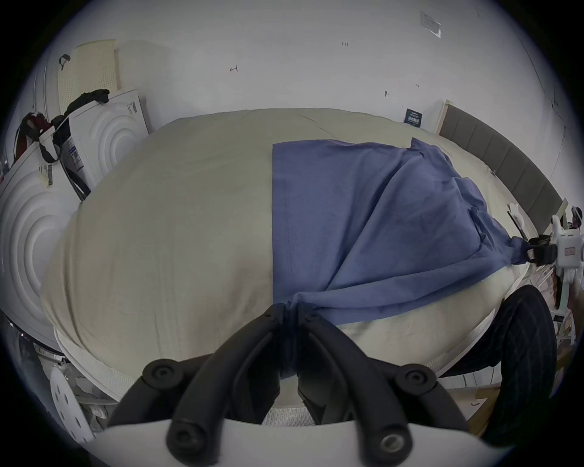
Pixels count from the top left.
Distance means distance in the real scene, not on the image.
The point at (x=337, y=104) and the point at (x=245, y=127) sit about 73cm from each other.
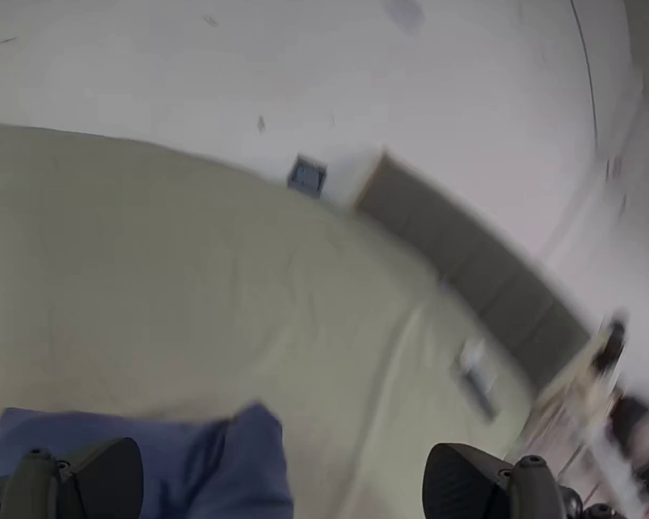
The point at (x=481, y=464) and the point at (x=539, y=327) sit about 97cm from each other.
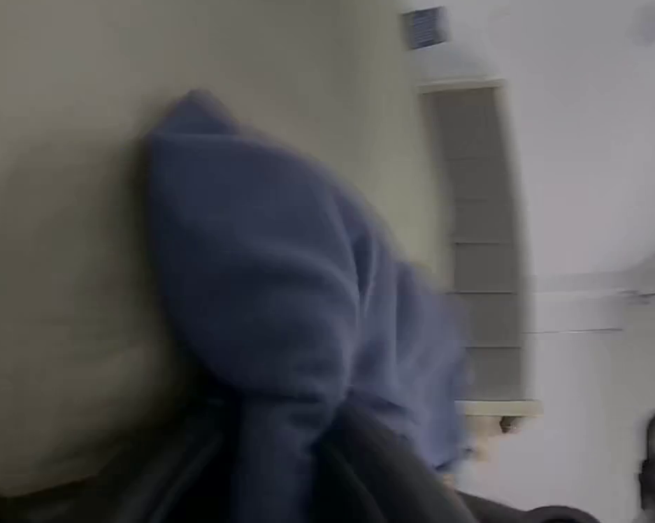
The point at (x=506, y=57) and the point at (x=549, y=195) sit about 74cm from each other.
